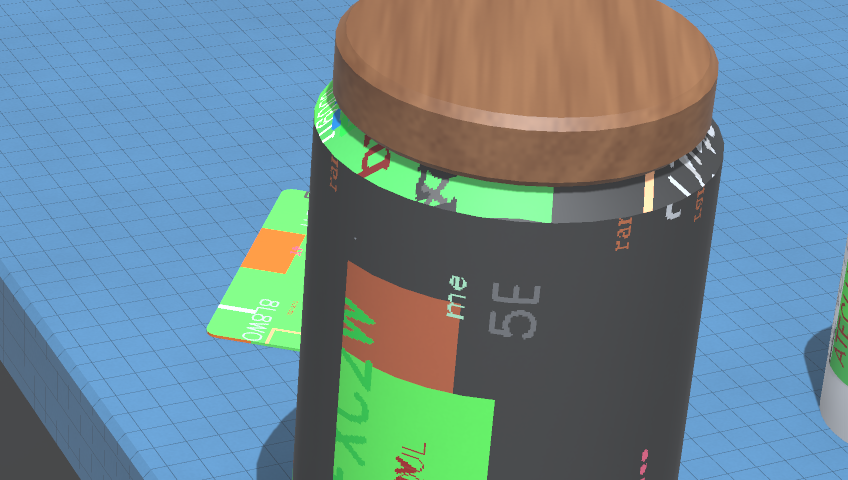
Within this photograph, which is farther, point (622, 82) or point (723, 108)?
point (723, 108)

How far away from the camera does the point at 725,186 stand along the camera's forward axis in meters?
0.79

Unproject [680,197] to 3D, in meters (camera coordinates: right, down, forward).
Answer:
(0.051, -0.008, 0.530)

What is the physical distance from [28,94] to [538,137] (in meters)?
0.33

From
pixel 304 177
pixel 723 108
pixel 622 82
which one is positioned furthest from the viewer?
pixel 723 108

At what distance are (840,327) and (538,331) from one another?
0.16 metres

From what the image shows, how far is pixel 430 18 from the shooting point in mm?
550

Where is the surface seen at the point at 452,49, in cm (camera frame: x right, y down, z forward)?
(0.6, -3.8, 53.7)

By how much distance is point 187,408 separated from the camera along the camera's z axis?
65.9 cm

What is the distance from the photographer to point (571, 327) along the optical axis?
1.739 ft

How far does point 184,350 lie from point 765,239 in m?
0.18

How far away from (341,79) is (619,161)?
0.195 ft

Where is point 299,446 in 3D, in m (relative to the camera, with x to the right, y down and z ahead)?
(-0.027, 0.045, 0.580)

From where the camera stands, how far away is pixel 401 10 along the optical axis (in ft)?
1.81

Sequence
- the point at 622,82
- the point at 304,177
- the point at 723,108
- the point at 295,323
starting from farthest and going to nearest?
1. the point at 723,108
2. the point at 304,177
3. the point at 295,323
4. the point at 622,82

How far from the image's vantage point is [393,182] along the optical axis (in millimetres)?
525

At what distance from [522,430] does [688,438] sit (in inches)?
5.24

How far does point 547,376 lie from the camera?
53.4 cm

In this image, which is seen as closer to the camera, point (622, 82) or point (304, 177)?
point (622, 82)

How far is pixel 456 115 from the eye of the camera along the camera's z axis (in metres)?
0.51

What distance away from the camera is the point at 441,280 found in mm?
526
